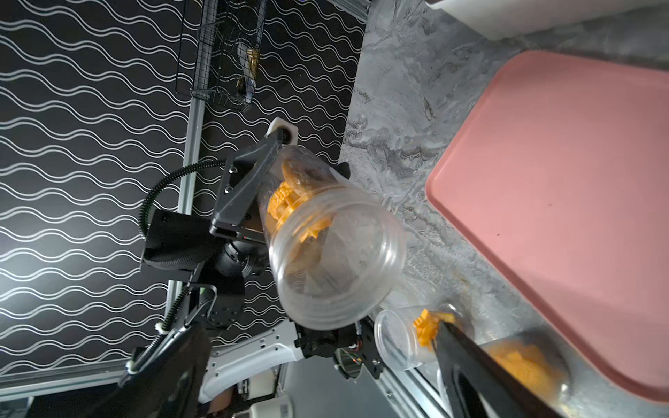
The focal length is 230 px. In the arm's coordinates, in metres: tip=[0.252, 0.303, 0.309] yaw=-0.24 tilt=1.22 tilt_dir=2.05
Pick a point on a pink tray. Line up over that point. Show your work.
Pink tray: at (549, 179)
Going straight down, the gripper lands at: (588, 310)
Error right in the image ≈ 0.002 m
Error up in the image ≈ 0.130 m
Image right, in the arm's axes = (cos(yaw), sin(yaw)) = (cos(-0.24), sin(-0.24)) = (0.971, -0.238)
Image up, in the arm's axes = (-sin(yaw), cos(yaw)) = (0.238, 0.971)
Move = error right * image right + error up * image up = 0.002 * (0.971, -0.238) + 0.130 * (0.238, 0.971) = (0.033, 0.126) m
New position = tip + move = (0.252, 0.303) + (0.033, 0.126) = (0.285, 0.429) m
Length of the move = sqrt(0.033^2 + 0.126^2) = 0.130 m
Lined up already (within 0.02 m)? 0.130 >= 0.02, so no
